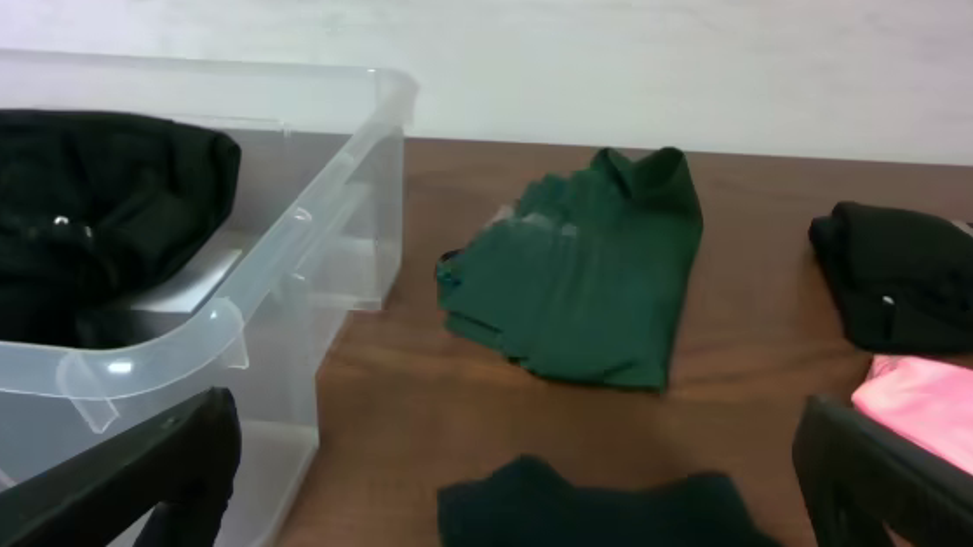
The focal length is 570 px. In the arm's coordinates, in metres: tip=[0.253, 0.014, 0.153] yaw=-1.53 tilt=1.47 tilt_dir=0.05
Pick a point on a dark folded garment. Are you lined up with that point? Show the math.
Dark folded garment: at (608, 509)
Going straight down, the gripper lands: below the image
Error right in the image ≈ 0.038 m
Error up in the image ≈ 0.092 m
Image right, in the arm's axes = (cos(yaw), sin(yaw)) = (cos(-1.53), sin(-1.53)) = (0.041, -0.999)
Image up, in the arm's axes = (-sin(yaw), cos(yaw)) = (0.999, 0.041)
Move = error right × image right + error up × image up = 0.038 × (0.041, -0.999) + 0.092 × (0.999, 0.041) = (0.093, -0.034) m
Target = tip + move = (0.253, 0.014) + (0.093, -0.034) = (0.346, -0.020) m
Length of the move = √(0.093² + (-0.034)²) = 0.099 m
Lined up (within 0.02 m)? 0.099 ≥ 0.02, so no
